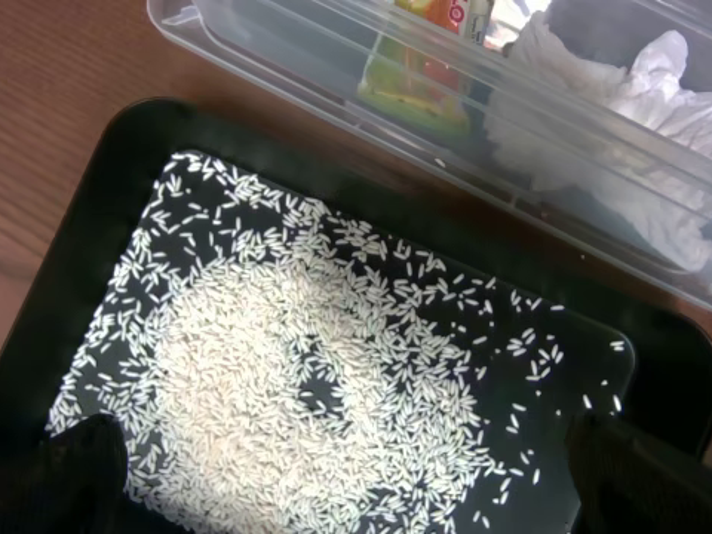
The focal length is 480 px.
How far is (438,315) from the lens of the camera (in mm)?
229

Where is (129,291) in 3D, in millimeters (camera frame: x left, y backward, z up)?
(109, -228, -12)

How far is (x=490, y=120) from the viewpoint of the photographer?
202 mm

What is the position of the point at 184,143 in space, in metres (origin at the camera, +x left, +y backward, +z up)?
(0.083, -0.231, 0.060)

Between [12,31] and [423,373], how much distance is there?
0.269 meters

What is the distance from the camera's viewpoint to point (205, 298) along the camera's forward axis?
22.8cm

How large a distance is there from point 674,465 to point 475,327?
15.9 centimetres

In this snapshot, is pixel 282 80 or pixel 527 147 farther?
pixel 282 80

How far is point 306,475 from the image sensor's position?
0.223m

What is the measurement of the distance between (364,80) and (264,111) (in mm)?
52

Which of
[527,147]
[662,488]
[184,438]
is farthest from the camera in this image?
[184,438]

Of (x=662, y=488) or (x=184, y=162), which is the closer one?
(x=662, y=488)

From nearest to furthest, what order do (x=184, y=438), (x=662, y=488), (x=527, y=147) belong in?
(x=662, y=488) < (x=527, y=147) < (x=184, y=438)

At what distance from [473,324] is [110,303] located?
17.4 centimetres

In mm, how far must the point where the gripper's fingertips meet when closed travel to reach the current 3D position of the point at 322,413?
136

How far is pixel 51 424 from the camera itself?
22.3 centimetres

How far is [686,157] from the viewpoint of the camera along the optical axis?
6.28 inches

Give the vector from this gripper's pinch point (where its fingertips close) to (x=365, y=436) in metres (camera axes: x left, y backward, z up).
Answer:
(-0.008, -0.129, -0.045)

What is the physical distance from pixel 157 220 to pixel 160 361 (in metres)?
0.068

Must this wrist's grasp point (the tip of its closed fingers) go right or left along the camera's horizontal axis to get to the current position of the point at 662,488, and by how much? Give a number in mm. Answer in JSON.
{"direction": "right", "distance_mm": 48}

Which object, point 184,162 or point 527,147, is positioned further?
point 184,162

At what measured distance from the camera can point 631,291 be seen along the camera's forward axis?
9.13 inches

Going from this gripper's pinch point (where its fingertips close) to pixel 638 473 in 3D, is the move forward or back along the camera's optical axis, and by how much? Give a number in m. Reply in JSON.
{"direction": "back", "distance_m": 0.020}

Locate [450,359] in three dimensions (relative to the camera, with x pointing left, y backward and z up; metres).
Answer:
(-0.044, -0.228, -0.044)

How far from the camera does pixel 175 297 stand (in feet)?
0.748

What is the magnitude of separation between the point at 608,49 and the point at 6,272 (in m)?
0.317

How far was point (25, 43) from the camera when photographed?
0.787 ft
